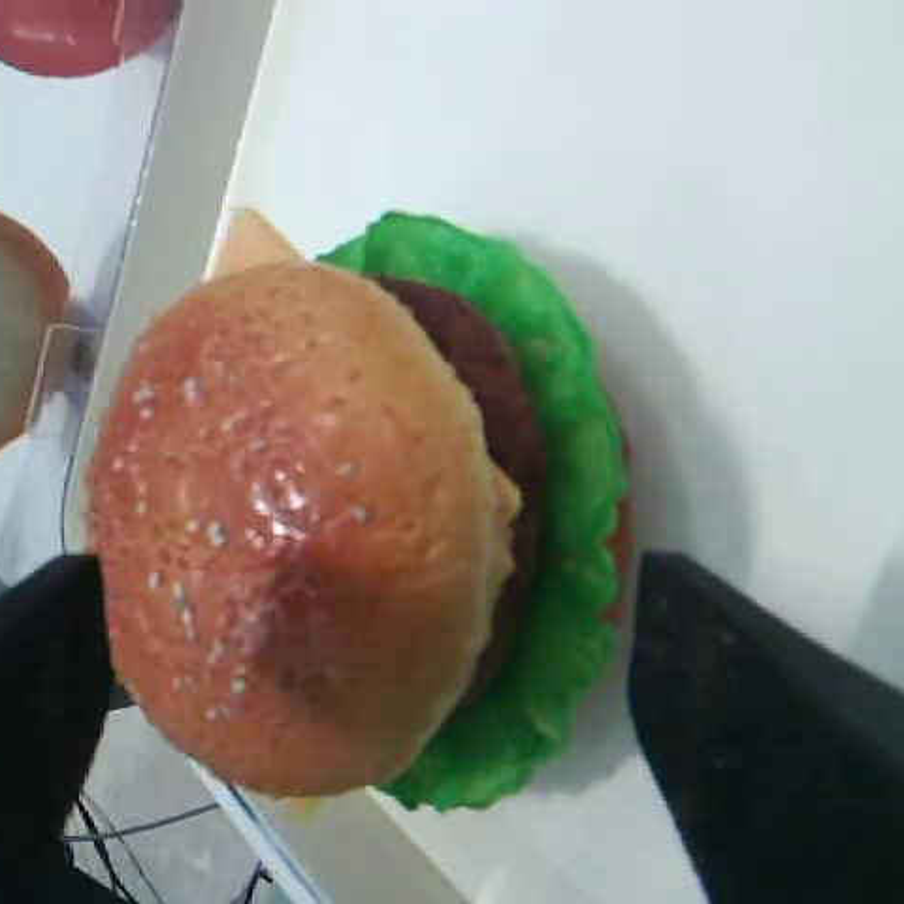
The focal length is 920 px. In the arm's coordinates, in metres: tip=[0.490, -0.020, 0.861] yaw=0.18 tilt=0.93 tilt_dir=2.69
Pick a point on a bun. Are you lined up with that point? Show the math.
Bun: pixel (300, 513)
Going straight down, the gripper lands at: (441, 605)
Offset right in the picture ≈ -0.015 m
Offset up in the picture ≈ 0.014 m
Picture right, in the arm's axes = (cos(yaw), sin(yaw)) = (cos(0.18), sin(0.18)) = (0.984, 0.179)
Picture up, in the arm's axes = (-sin(yaw), cos(yaw)) = (-0.179, 0.984)
Move = offset right × picture right + offset up × picture up = -0.015 × (0.984, 0.179) + 0.014 × (-0.179, 0.984) = (-0.017, 0.011) m
Goal = tip + move = (0.490, -0.020) + (-0.017, 0.011) = (0.473, -0.009) m
Length of the move = √((-0.017)² + 0.011²) = 0.02025 m
Lined up (within 0.02 m)? 0.02025 ≥ 0.02, so no
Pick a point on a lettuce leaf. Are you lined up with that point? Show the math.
Lettuce leaf: pixel (484, 754)
Going straight down, the gripper lands at: (441, 605)
Offset right in the picture ≈ -0.026 m, after correcting for the viewing angle (in raw pixels, the point is right of the landing spot)
Offset up in the picture ≈ -0.031 m
Picture right, in the arm's axes = (cos(yaw), sin(yaw)) = (cos(0.18), sin(0.18)) = (0.984, 0.179)
Picture up, in the arm's axes = (-sin(yaw), cos(yaw)) = (-0.179, 0.984)
Move = offset right × picture right + offset up × picture up = -0.026 × (0.984, 0.179) + (-0.031) × (-0.179, 0.984) = (-0.020, -0.035) m
Goal = tip + move = (0.490, -0.020) + (-0.020, -0.035) = (0.470, -0.055) m
Length of the move = √((-0.020)² + (-0.035)²) = 0.040 m
Lined up (within 0.02 m)? 0.040 ≥ 0.02, so no
